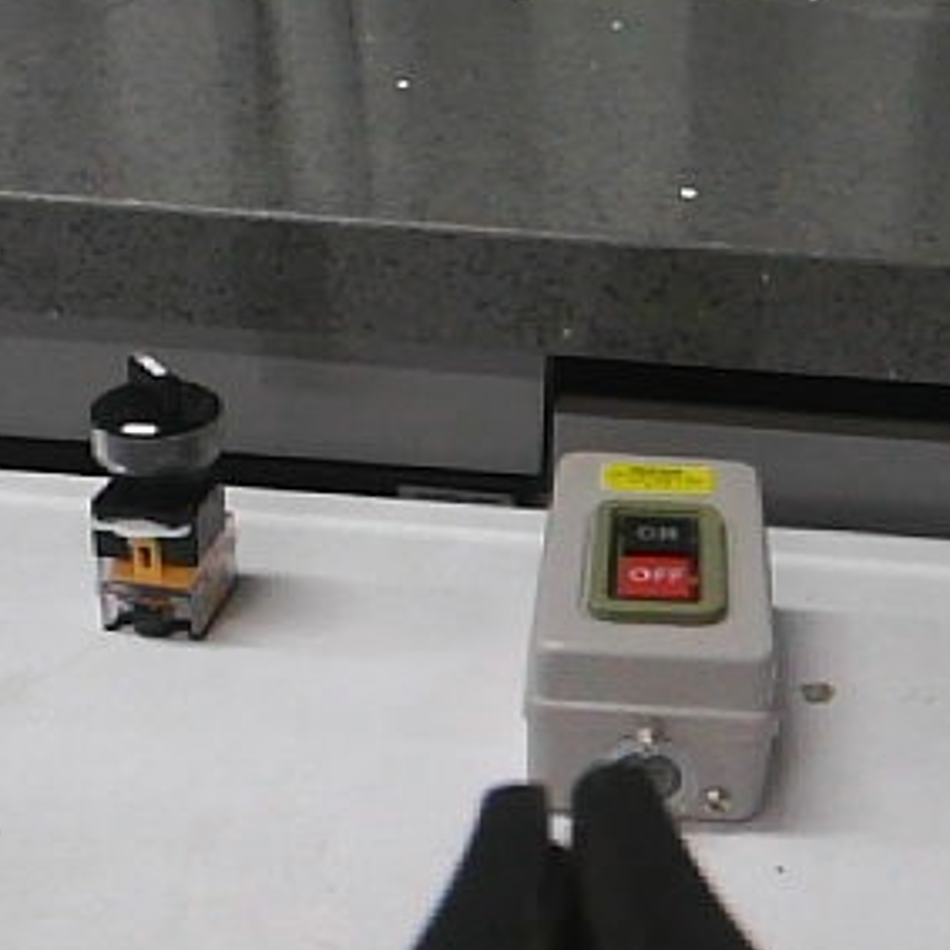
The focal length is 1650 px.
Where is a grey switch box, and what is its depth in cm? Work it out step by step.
Pixel: (649, 666)
Edge pixels: (531, 629), (782, 646)
Size in pixels = sqrt((782 - 531)^2 + (646 - 629)^2) = 252 px
Real size: about 5.8 cm
Distance from the camera = focal length * real size / size in pixels = 1650 * 5.8 / 252 = 38.0 cm
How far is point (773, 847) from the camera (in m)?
0.393
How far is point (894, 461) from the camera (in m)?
0.526
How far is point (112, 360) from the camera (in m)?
0.538
